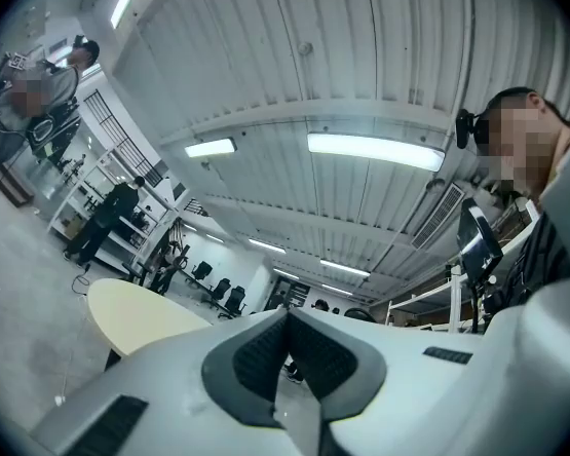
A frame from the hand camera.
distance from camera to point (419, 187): 1.5 m
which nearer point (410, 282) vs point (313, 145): point (313, 145)
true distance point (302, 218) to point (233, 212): 2.3 m
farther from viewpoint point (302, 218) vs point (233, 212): point (233, 212)
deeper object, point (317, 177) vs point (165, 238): point (165, 238)
